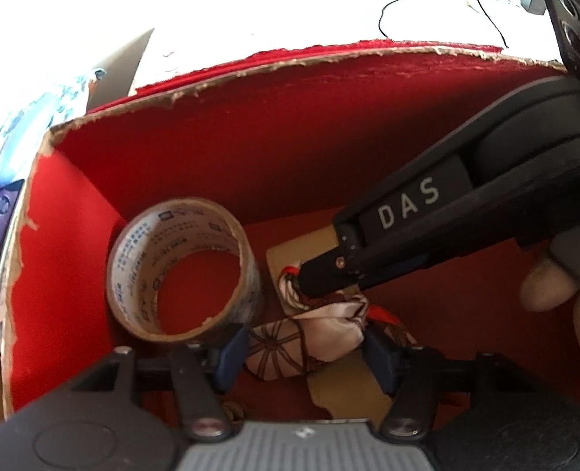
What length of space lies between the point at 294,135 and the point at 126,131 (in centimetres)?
8.0

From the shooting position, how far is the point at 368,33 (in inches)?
13.69

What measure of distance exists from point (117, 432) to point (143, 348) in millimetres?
145

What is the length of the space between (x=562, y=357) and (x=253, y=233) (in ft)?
0.771

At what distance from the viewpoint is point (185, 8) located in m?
0.424

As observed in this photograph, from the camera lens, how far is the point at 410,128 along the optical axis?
6.45 inches

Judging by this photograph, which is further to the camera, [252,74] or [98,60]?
[98,60]

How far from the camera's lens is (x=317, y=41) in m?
0.342

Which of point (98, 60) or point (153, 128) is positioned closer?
point (153, 128)

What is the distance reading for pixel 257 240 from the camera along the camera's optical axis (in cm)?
22.0

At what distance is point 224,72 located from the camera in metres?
0.120

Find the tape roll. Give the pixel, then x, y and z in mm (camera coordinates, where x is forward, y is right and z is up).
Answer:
(184,270), at (216, -72, -23)

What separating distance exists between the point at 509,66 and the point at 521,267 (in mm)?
138

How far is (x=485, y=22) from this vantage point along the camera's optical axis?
368 millimetres

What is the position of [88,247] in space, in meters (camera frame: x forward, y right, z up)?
(0.152, -0.107, -0.005)

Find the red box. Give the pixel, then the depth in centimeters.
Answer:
(218,142), 15.2 centimeters

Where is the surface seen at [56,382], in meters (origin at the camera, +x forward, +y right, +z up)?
(0.102, -0.099, -0.059)

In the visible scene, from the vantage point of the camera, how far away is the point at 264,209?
21.3 centimetres

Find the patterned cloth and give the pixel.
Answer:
(306, 337)

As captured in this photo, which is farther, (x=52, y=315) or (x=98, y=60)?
(x=98, y=60)
